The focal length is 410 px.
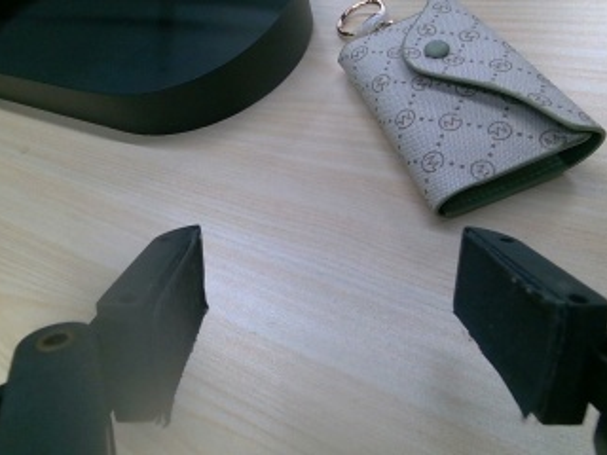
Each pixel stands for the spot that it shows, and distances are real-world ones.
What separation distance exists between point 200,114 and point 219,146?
2.0cm

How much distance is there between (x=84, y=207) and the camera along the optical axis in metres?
0.205

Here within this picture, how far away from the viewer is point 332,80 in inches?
8.47

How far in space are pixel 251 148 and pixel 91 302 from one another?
10.0 cm

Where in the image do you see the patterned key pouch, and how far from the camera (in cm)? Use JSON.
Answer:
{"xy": [471, 105], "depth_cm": 15.9}

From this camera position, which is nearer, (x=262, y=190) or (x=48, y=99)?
(x=262, y=190)

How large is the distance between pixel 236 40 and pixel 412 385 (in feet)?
0.700

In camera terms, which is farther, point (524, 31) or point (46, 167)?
point (46, 167)

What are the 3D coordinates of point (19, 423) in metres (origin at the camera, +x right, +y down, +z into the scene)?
(-0.034, 0.023, 0.048)

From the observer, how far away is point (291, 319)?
6.00 inches

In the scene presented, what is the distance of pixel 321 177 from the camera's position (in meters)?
0.184

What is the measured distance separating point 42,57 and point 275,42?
200mm

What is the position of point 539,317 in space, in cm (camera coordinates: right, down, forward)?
(4.0, 1.5, 7.0)

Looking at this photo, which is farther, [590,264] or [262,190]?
[262,190]

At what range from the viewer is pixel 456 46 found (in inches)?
6.79

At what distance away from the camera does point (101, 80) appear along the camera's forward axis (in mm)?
259

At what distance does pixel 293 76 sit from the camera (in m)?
0.224

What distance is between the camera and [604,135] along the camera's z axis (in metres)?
0.144
